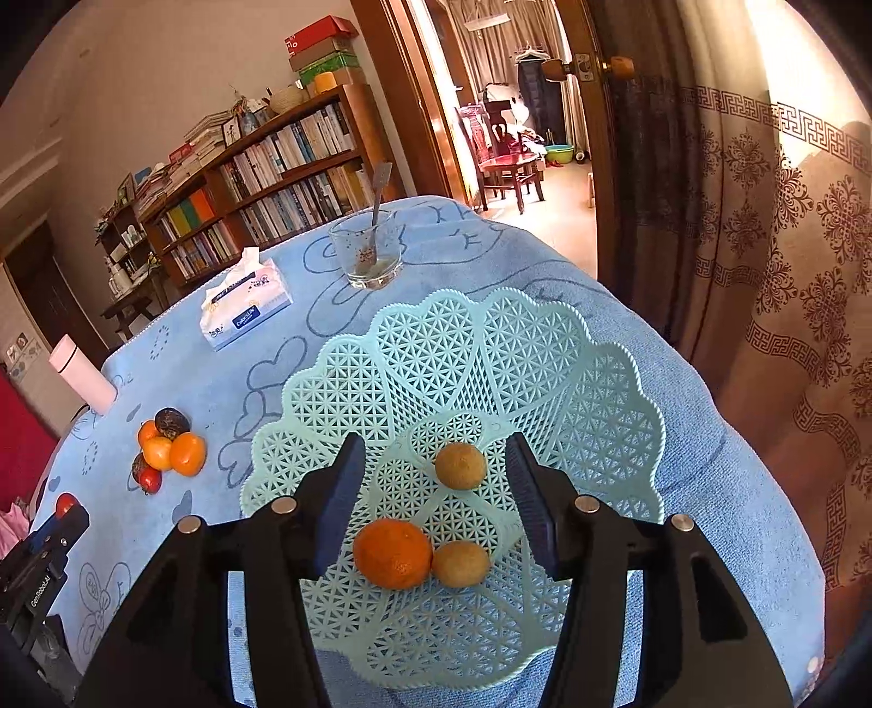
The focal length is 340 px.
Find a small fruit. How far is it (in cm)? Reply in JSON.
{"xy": [461, 466], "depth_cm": 16.5}
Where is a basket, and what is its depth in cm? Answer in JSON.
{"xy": [545, 349], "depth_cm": 18.7}
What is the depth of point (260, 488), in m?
0.163
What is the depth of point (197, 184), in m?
1.219
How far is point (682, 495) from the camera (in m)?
0.122
